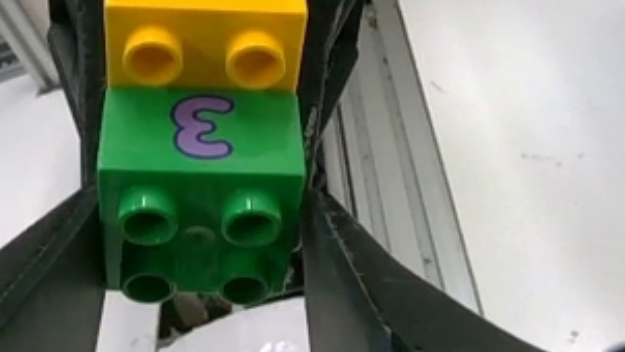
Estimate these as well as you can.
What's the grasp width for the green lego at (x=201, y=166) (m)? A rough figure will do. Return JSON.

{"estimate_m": 0.03}

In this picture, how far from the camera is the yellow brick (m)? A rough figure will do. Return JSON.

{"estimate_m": 0.12}

